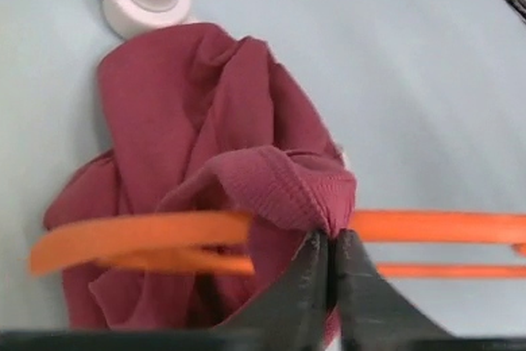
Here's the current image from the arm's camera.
To get my fingers lined up with the fabric located at (215, 130), which way and how far do I move sideways?
=> 7.3 cm to the left.
How far does the TCP still need to travel forward to reach the level of the fabric located at (215, 130)?
=> Roughly 14.9 cm.
